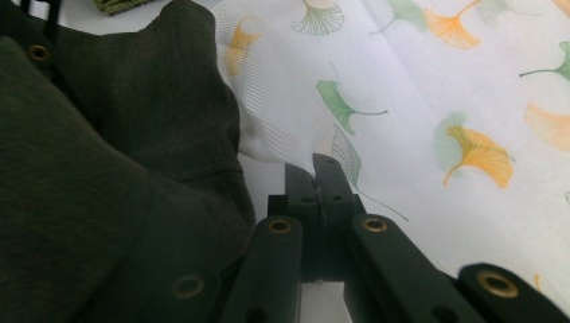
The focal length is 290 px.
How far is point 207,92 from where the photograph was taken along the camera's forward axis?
0.167 metres

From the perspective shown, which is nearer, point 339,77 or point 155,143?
point 155,143

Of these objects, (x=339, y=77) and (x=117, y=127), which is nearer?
(x=117, y=127)

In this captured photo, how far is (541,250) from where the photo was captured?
194 mm

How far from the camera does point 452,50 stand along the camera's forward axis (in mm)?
253

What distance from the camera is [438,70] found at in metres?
0.246

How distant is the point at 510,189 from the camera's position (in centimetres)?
20.9

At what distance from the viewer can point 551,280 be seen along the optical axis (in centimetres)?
18.7

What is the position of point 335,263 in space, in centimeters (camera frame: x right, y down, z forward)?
(1.4, 2.9, 8.2)

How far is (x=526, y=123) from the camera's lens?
0.227 metres

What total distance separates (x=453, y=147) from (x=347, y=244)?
0.187 meters

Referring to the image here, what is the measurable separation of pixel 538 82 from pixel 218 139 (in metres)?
0.263

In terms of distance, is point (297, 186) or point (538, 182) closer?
point (297, 186)

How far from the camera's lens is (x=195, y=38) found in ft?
0.569

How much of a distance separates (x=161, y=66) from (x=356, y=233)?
0.147 m

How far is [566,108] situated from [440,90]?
9.7 centimetres

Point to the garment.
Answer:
[101, 189]

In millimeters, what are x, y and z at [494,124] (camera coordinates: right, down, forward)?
(164, -29, 227)
